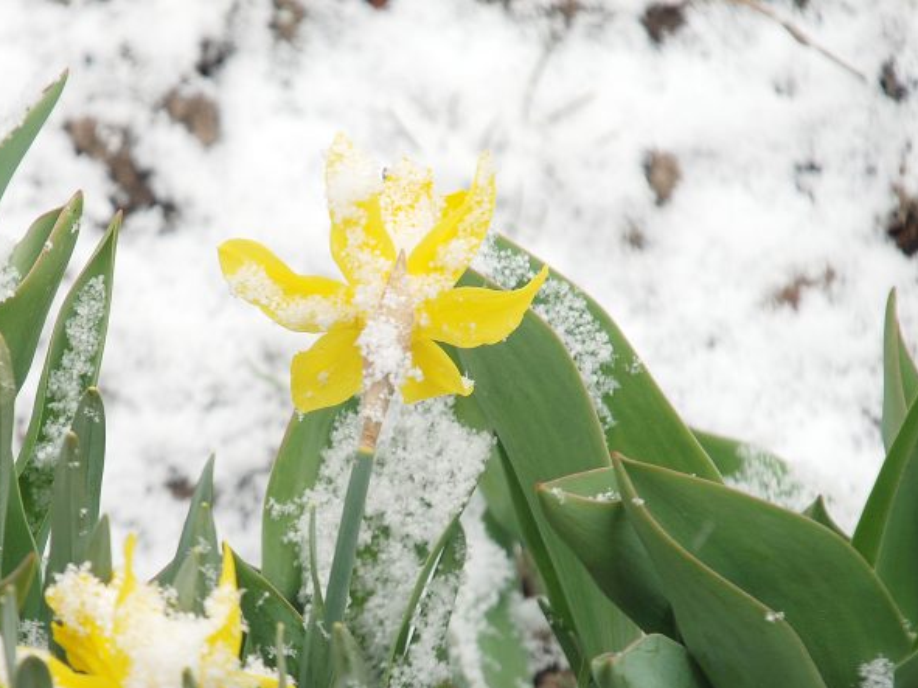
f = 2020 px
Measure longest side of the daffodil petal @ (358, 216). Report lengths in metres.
0.036
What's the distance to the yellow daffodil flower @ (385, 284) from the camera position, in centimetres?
44.0
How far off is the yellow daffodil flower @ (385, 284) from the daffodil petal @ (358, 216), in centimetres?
1.6
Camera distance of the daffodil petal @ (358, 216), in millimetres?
441
